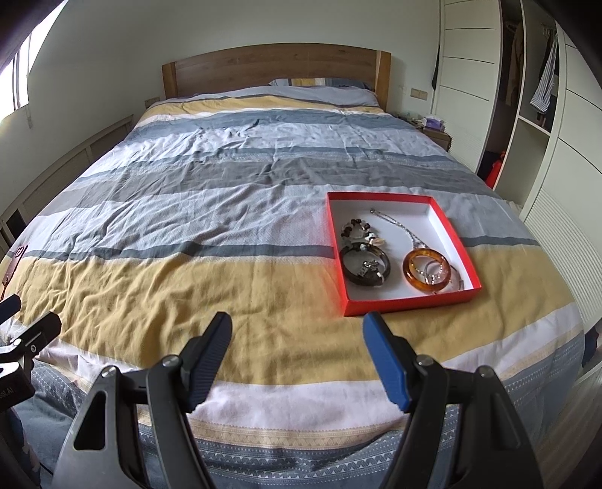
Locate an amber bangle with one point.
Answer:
[410,275]

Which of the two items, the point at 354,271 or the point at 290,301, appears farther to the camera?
the point at 354,271

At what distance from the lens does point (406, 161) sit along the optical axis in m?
0.616

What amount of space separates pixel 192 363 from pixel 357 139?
2.734 ft

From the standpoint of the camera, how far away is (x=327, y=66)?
1337 mm

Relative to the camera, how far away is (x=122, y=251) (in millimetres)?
328

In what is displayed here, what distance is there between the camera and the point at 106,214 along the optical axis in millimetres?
405

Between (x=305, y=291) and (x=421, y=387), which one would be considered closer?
(x=421, y=387)

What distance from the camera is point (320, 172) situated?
517 mm

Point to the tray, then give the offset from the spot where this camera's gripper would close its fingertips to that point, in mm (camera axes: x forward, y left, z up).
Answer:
[454,296], offset (118, -202, -20)

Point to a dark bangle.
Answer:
(348,269)

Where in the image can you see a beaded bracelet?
(354,227)

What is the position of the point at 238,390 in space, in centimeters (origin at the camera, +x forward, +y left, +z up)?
(19.9, 6.0, -13.9)

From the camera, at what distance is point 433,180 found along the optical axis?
518 mm

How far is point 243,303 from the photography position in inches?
10.84

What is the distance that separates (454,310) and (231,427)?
0.300m

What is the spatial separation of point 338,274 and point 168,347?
0.229 m

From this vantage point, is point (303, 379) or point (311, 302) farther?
point (311, 302)

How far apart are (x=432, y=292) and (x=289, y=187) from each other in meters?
0.336

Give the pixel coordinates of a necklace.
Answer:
(405,227)

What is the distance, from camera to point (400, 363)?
0.073 m

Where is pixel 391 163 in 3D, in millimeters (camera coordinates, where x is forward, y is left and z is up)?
(582, -267, 253)
